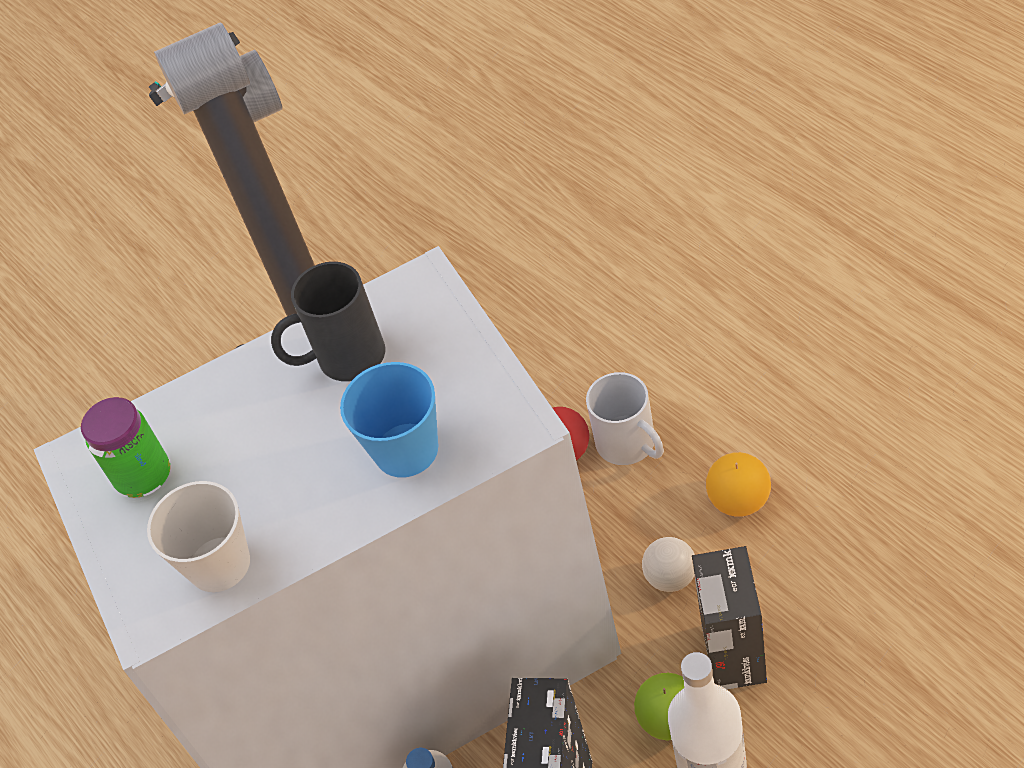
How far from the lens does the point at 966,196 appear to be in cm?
226.7

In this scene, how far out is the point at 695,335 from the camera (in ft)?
7.213

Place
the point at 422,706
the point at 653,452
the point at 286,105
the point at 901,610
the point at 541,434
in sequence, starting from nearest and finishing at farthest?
the point at 541,434 < the point at 422,706 < the point at 901,610 < the point at 653,452 < the point at 286,105

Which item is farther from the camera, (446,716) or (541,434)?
(446,716)

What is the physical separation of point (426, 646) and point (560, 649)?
207 millimetres

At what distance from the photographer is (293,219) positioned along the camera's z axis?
2.015m

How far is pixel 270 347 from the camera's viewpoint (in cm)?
168.7

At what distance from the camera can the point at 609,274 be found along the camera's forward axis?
228.9cm

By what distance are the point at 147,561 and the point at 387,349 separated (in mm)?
325

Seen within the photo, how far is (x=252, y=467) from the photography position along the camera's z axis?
1.597 m

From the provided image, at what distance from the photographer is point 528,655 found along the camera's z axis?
5.961ft

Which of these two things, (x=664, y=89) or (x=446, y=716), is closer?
(x=446, y=716)

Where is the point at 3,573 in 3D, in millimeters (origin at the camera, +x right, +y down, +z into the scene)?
(-683, 255, 2149)

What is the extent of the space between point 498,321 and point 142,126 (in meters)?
0.776

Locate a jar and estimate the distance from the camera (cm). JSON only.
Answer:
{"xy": [125, 447], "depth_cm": 153.3}

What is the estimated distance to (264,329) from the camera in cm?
233.4

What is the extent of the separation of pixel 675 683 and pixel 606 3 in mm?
1267

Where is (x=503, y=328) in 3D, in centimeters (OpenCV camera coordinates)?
(-1.2, -7.8, 226.1)
